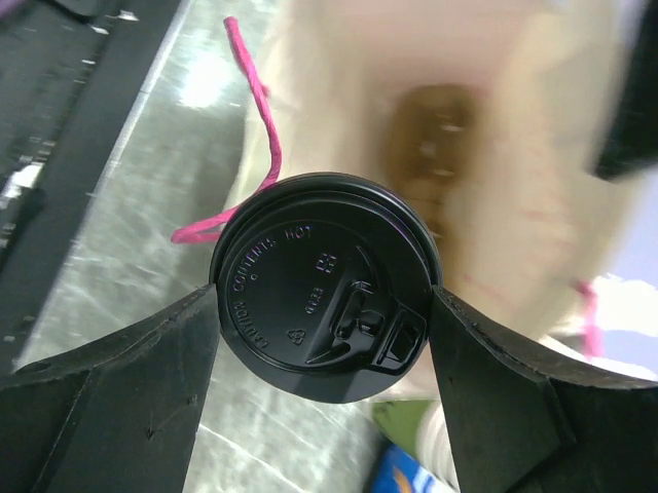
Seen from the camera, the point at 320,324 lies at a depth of 5.6 inches.
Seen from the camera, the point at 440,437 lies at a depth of 15.2 inches.
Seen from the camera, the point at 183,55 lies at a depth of 12.9 inches.
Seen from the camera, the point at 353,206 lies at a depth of 5.3 inches.
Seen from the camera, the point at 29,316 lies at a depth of 11.0 inches.
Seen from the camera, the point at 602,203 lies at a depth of 6.9 inches.
